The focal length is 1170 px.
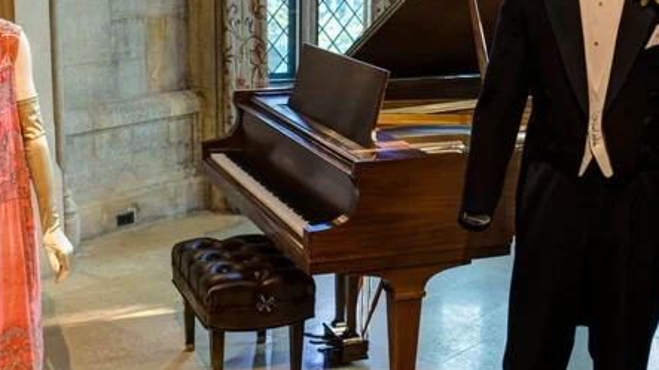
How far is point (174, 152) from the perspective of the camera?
23.7 ft

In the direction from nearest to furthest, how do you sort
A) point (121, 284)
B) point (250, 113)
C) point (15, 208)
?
point (15, 208) < point (250, 113) < point (121, 284)

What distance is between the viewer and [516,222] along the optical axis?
10.9 feet

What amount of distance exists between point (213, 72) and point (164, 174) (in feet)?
2.31

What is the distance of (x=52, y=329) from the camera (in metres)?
5.33

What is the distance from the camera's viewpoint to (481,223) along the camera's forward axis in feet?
11.6

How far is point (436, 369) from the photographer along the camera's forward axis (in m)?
4.92

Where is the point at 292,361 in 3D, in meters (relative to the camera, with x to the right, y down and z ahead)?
(-0.15, 0.72, 4.71)

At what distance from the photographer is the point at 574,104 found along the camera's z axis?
10.4ft

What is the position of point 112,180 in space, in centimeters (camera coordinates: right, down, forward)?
(-129, -3, 685)

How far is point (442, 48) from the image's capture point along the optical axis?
4.74 m

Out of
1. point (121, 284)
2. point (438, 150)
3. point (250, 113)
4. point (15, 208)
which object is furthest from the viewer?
point (121, 284)

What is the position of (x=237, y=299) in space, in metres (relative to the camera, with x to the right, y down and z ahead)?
(-0.35, 0.43, 4.39)

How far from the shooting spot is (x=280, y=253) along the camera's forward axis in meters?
4.69

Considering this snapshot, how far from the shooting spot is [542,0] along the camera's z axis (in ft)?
10.6

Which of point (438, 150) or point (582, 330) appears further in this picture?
point (582, 330)

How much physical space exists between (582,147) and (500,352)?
212 cm

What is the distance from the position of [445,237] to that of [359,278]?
0.93 meters

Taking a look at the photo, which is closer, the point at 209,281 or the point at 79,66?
the point at 209,281

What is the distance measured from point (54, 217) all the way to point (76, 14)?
314cm

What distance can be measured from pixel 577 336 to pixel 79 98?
3080 mm

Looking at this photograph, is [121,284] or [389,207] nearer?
[389,207]

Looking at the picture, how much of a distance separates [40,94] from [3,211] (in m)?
2.69
